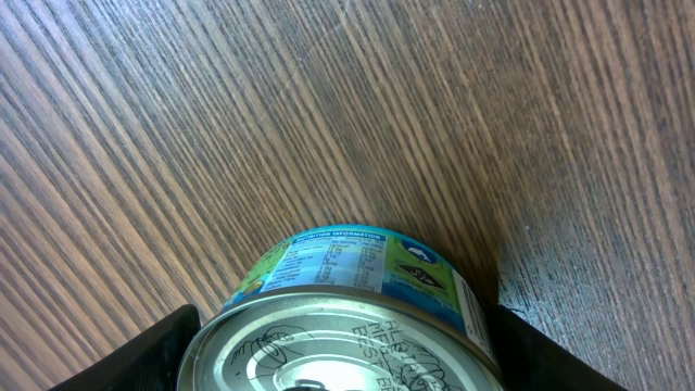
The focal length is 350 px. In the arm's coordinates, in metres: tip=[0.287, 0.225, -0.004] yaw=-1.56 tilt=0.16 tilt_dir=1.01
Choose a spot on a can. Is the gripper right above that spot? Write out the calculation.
Can: pixel (351, 315)
Where the gripper would land: (343, 323)
Error right in the picture: about 0.004 m
Error up in the picture: about 0.019 m
Picture right, in the arm's axes = (cos(yaw), sin(yaw)) = (cos(-1.56), sin(-1.56)) = (0.011, -1.000)
Picture up, in the arm's axes = (-sin(yaw), cos(yaw)) = (1.000, 0.011)
Move = error right * picture right + error up * picture up = 0.004 * (0.011, -1.000) + 0.019 * (1.000, 0.011) = (0.019, -0.004) m
New position = tip + move = (0.287, 0.225) + (0.019, -0.004) = (0.306, 0.221) m
Distance to move = sqrt(0.019^2 + (-0.004)^2) = 0.019 m
Lined up (within 0.02 m)? 0.019 < 0.02, so yes
